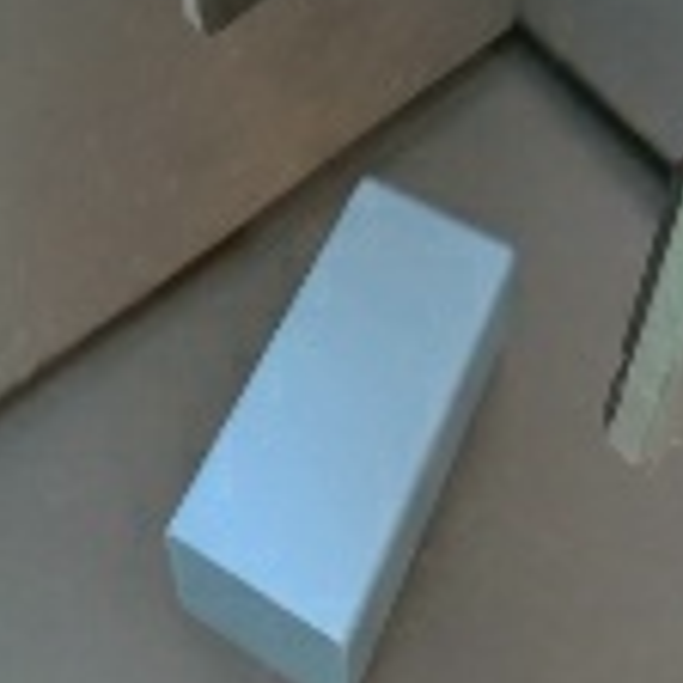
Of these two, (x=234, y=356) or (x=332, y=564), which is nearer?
(x=332, y=564)

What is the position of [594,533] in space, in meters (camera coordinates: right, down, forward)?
(0.069, 0.039, 0.258)

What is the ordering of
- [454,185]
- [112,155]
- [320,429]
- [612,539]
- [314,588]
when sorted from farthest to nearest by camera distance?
[454,185]
[112,155]
[612,539]
[320,429]
[314,588]

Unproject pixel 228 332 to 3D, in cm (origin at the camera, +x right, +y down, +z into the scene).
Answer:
(-3.4, -0.2, 29.2)

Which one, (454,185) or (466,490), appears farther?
(454,185)

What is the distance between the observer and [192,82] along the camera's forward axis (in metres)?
0.292

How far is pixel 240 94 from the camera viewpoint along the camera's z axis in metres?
0.299

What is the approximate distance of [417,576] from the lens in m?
0.253

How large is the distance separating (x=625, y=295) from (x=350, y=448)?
0.361 feet

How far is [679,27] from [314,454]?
0.170 metres

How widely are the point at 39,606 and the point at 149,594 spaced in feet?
0.094

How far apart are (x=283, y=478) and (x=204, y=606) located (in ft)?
0.113

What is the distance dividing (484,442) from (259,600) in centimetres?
8.3

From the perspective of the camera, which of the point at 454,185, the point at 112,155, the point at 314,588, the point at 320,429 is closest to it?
the point at 314,588

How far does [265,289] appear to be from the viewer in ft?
0.981

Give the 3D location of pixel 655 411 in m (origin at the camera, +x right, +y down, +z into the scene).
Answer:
(0.043, 0.007, 0.131)

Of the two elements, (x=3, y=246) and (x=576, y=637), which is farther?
(x=3, y=246)

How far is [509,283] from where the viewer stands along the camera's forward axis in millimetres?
264

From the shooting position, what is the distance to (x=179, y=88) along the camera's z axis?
0.290 metres

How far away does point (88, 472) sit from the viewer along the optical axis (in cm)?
26.9

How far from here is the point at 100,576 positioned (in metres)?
0.254

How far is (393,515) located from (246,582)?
0.119 ft

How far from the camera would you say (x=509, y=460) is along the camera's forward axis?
10.59 inches
